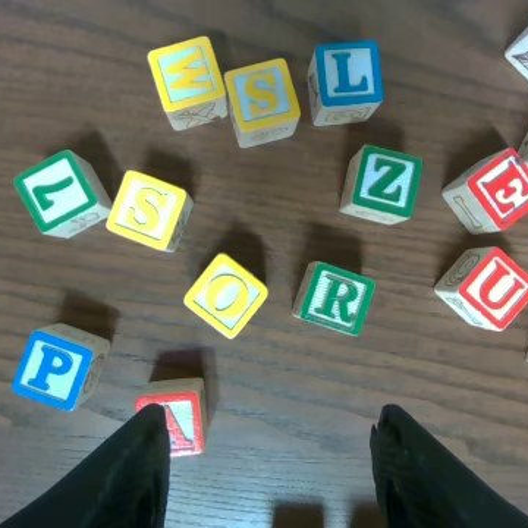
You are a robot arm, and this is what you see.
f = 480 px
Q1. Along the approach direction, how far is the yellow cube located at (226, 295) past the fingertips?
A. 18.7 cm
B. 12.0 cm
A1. B

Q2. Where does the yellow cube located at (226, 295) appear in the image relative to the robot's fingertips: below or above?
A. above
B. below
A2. A

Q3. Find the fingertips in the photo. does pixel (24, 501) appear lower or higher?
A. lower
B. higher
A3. A

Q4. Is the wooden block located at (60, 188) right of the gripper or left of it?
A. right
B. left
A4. B

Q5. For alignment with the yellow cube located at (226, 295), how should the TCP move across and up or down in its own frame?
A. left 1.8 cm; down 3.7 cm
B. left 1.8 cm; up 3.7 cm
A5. A

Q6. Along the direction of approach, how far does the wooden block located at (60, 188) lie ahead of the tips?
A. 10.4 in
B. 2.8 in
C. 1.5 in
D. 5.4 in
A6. D

